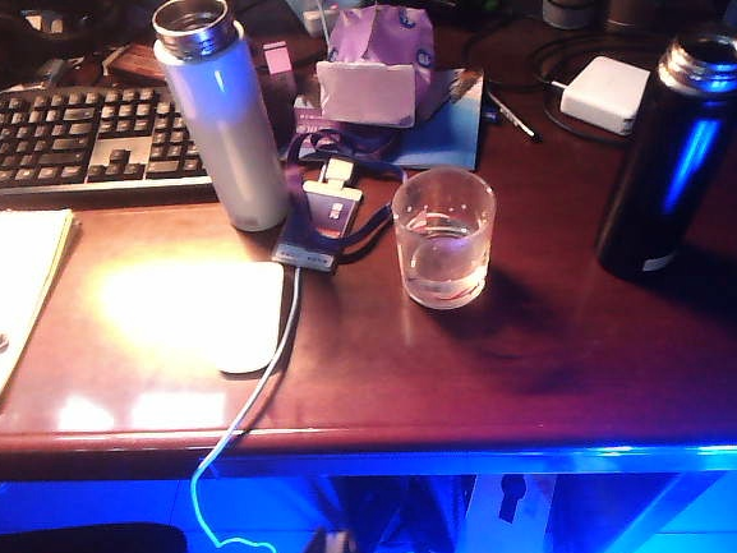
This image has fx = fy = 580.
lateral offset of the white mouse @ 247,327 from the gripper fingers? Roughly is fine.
Left by 11 cm.
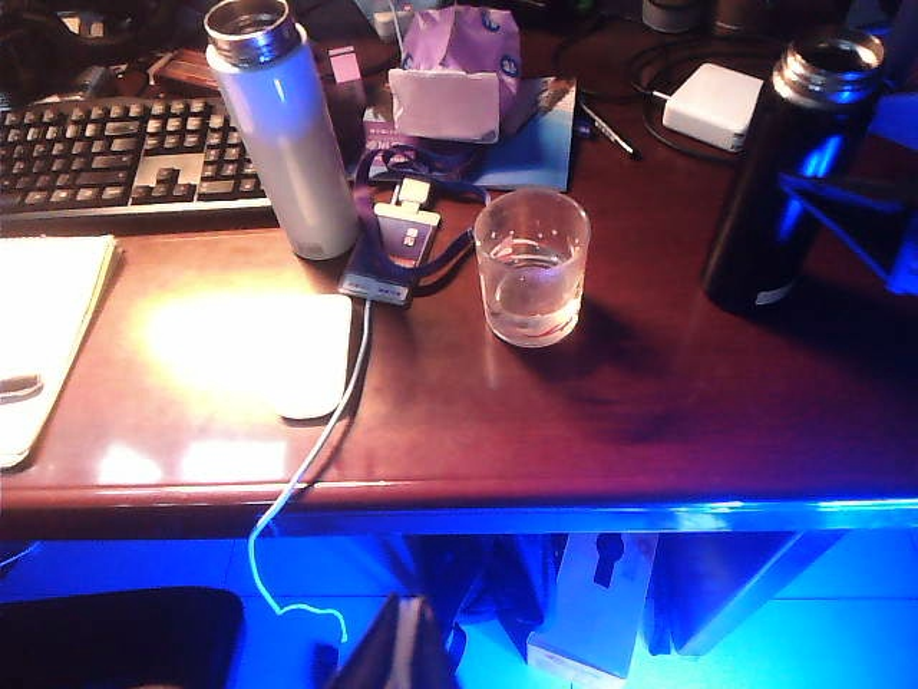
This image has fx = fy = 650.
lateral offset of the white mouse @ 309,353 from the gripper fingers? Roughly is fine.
Left by 12 cm.
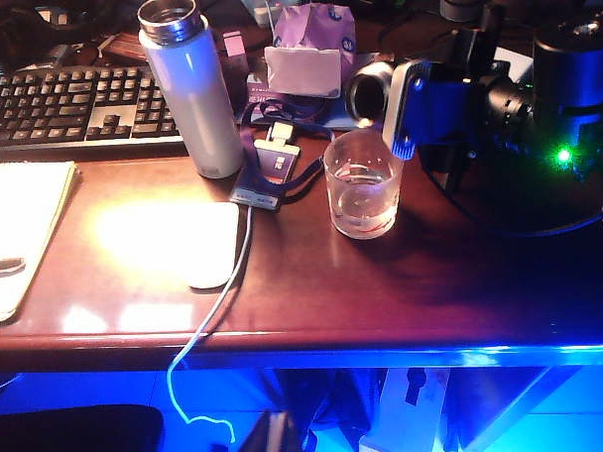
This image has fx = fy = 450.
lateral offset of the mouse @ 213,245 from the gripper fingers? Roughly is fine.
Left by 11 cm.
